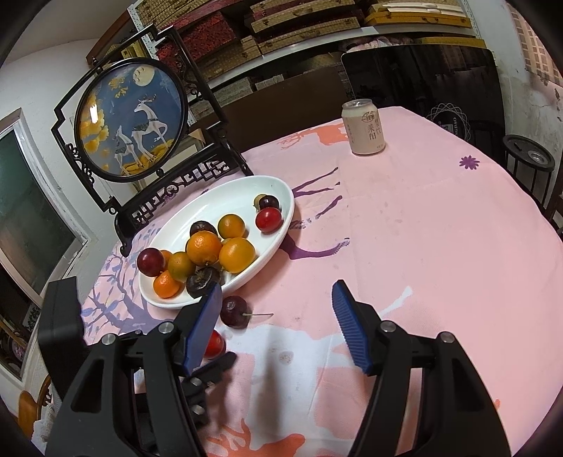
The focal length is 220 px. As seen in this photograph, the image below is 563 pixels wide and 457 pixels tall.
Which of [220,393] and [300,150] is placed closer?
[220,393]

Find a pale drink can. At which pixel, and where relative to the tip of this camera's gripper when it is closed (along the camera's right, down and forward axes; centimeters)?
[363,127], offset (13.4, -19.9, 17.0)

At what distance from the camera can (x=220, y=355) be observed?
0.156 m

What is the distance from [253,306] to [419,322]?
153 millimetres

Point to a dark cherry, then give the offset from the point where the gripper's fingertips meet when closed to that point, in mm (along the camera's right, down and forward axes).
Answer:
[233,311], offset (-42, 38, 54)

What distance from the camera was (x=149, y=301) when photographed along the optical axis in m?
0.212

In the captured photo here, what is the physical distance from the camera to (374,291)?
16.4 centimetres

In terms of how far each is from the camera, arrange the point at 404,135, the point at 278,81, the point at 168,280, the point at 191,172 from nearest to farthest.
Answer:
the point at 168,280 → the point at 404,135 → the point at 191,172 → the point at 278,81

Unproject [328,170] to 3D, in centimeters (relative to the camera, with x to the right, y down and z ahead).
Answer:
(8.1, -9.6, 33.9)

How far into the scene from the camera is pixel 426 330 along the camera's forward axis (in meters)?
0.118

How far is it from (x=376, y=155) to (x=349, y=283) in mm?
244

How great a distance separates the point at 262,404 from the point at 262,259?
0.427 ft

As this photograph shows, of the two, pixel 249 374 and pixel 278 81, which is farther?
pixel 278 81

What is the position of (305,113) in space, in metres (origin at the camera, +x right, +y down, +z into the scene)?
(0.135, -0.593, 0.987)

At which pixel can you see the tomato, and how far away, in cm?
[215,345], 16.7 cm

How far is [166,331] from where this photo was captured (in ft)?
0.228

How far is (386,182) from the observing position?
258mm

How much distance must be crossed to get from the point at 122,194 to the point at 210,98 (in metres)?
1.231

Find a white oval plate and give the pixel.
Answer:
(285, 197)

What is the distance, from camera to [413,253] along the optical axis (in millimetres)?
170

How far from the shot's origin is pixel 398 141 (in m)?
0.325
